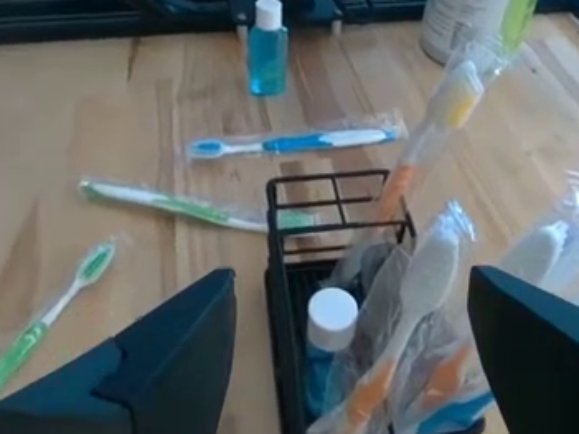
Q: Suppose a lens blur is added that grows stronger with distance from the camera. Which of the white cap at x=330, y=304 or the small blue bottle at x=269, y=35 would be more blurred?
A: the small blue bottle
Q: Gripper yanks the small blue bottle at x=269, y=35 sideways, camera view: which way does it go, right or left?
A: right
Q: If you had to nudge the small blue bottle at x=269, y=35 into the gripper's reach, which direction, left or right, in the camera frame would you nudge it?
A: right
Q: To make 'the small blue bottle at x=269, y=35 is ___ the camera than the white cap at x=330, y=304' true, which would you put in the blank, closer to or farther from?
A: farther from
